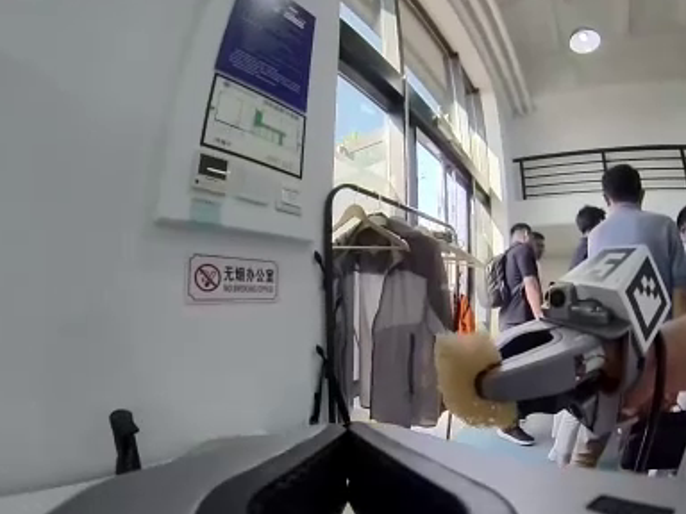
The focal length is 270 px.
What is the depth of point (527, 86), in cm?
370.9
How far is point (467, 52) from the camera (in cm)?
283.0
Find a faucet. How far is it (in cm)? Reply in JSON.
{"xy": [124, 439], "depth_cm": 36.7}
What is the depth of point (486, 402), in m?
0.180
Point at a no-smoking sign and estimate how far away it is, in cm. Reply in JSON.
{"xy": [234, 279], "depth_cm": 65.2}
